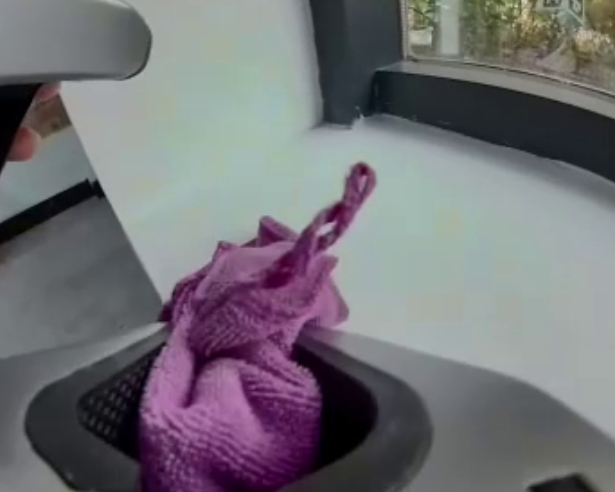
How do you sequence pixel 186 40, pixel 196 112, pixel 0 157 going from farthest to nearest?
pixel 196 112, pixel 186 40, pixel 0 157

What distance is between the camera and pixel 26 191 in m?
0.710

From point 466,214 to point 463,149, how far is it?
90 millimetres

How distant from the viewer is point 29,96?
5.0 centimetres

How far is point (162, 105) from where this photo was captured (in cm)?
16.4

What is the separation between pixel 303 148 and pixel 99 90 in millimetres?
191

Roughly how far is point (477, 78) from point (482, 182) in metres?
0.112

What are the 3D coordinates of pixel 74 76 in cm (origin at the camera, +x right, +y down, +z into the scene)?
(-6.1, -4.4, 4.5)

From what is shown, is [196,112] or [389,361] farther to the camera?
[196,112]

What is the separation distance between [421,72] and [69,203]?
130.2cm

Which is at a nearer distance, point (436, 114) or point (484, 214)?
point (484, 214)

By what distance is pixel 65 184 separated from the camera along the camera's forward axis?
2.706 feet

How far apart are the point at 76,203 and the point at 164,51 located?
1.171m

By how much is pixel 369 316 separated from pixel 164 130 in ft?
0.618

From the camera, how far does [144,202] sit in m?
0.192

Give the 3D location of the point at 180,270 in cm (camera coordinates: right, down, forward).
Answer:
(-7.8, 1.7, 15.8)

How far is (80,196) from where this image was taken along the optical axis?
894 mm

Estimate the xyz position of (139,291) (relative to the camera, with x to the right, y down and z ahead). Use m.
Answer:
(-0.427, 0.137, 0.626)

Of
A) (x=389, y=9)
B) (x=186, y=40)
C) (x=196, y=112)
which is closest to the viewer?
(x=186, y=40)

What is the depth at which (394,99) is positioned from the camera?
274 mm

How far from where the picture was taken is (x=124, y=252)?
721mm

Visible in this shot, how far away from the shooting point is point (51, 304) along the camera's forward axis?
1.945ft

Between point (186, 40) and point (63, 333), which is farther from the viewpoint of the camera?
point (63, 333)
